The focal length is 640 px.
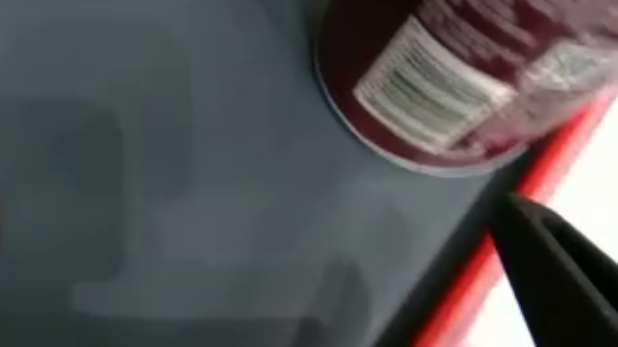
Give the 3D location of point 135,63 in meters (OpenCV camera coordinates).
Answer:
(-0.044, -0.028, 0.159)

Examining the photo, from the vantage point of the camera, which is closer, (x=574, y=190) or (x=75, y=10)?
(x=75, y=10)

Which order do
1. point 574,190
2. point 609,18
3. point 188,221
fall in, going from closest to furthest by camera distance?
point 609,18 < point 188,221 < point 574,190

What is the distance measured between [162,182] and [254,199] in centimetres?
2.2

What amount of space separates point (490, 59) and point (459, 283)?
5.8cm

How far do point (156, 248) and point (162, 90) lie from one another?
0.041 metres

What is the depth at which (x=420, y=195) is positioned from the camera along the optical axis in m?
0.165

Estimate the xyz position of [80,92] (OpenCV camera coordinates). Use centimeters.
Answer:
(-5.6, -2.0, 15.3)

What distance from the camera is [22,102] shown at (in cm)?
14.8

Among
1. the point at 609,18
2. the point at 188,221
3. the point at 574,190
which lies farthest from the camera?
the point at 574,190

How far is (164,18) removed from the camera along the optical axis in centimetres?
16.6

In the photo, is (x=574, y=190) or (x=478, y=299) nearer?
(x=478, y=299)

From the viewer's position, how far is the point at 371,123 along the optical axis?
0.162m

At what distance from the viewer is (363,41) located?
14.9cm

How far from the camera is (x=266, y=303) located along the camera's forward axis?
0.146m

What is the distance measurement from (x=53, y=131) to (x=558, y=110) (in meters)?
0.112

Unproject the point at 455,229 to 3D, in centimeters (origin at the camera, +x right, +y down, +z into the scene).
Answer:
(3.5, 1.4, 16.6)

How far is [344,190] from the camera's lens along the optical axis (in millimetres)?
161

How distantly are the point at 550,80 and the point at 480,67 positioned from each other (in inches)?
0.50

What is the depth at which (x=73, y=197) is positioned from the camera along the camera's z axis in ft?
0.469

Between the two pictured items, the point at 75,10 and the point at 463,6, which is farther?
the point at 75,10

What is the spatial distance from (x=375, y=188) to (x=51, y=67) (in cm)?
8.5

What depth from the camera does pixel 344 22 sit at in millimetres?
156
